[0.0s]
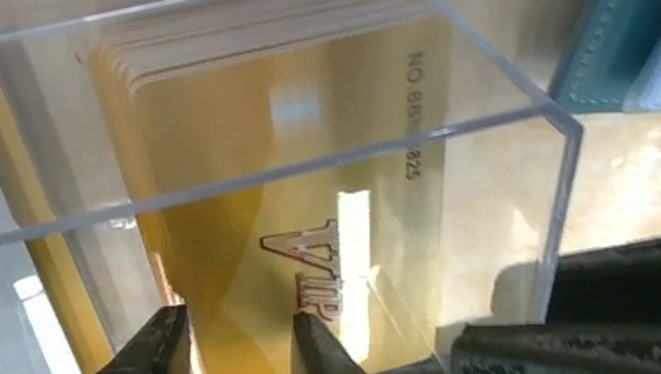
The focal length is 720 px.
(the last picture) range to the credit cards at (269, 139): 5.0 inches
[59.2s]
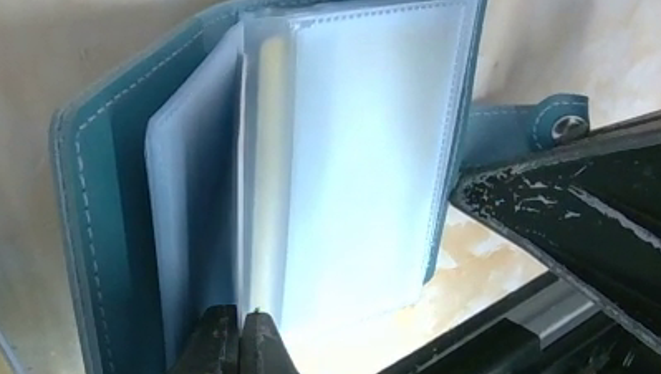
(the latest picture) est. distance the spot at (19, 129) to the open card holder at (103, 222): 1.4 inches
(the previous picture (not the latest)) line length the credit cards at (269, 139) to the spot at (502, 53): 2.4 inches
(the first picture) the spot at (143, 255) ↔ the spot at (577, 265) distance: 3.7 inches
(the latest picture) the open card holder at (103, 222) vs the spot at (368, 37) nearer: the open card holder at (103, 222)
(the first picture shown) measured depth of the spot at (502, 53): 6.4 inches
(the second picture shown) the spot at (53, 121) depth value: 5.6 inches
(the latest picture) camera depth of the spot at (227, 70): 5.6 inches
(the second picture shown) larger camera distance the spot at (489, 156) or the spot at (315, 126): the spot at (489, 156)
